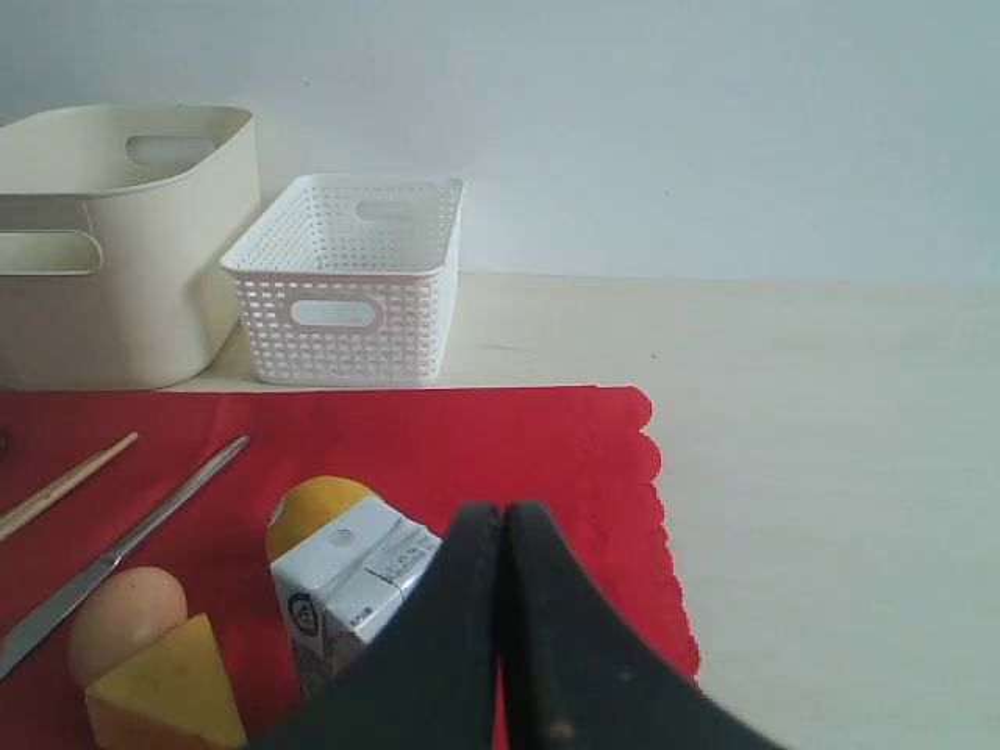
- Distance of the egg near <141, 602> from the gripper fingertips? (Unit: centimetres)
- ~25.5 cm.
- What is the remaining forward travel for the fingers to reach the lemon near <321, 499>? (Unit: centimetres)
- ~19.7 cm.
- Robot, is the white basket near <127, 199> under 73 cm from your finger tips? True or false?
- True.
- What lateral offset do the fingertips have to make up to be aligned with the lemon near <321, 499>? (Unit: centimetres)
- 7.7 cm to the left.
